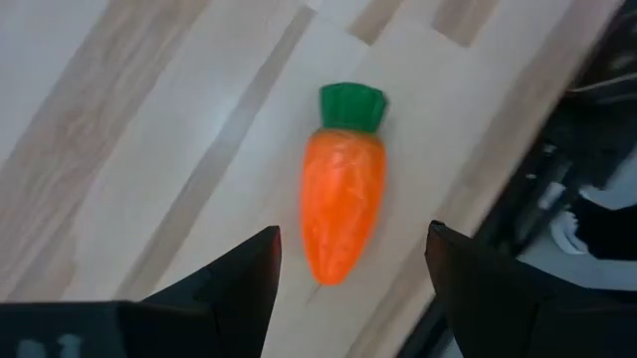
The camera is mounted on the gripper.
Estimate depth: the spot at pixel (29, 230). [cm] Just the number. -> 17.5
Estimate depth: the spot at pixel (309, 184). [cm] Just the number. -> 14.2
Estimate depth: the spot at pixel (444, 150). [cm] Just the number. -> 17.1
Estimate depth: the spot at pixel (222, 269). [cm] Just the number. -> 7.3
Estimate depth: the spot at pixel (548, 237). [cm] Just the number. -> 15.5
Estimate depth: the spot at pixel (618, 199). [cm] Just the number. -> 14.0
